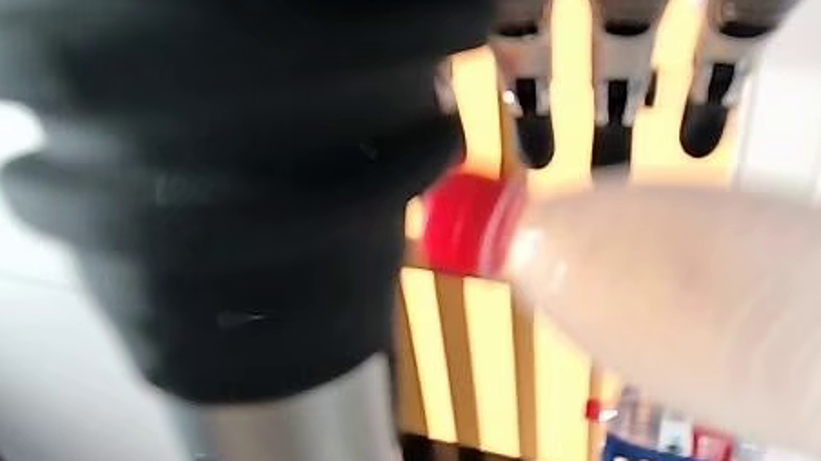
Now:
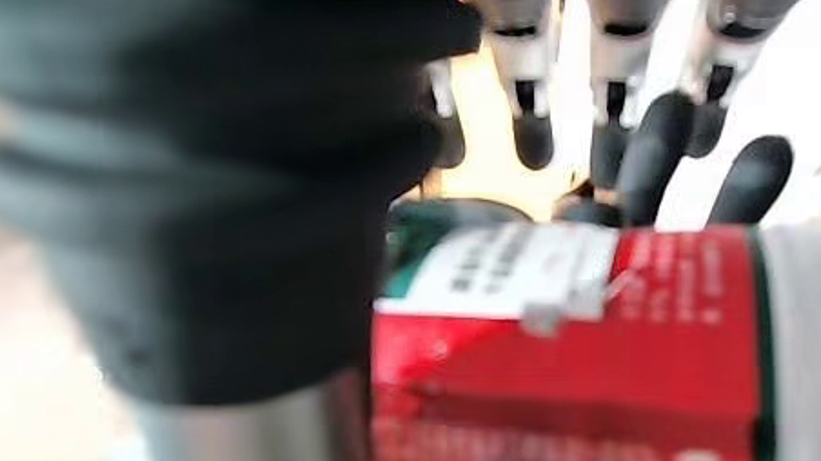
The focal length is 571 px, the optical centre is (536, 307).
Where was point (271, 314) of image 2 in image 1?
on the gripper
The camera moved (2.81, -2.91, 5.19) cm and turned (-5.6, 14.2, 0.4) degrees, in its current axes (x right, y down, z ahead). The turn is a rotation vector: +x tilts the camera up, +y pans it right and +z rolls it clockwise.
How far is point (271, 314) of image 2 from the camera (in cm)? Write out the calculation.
In image 1: it moves with the camera, so can't triangulate
Depth ~ 6.0 cm
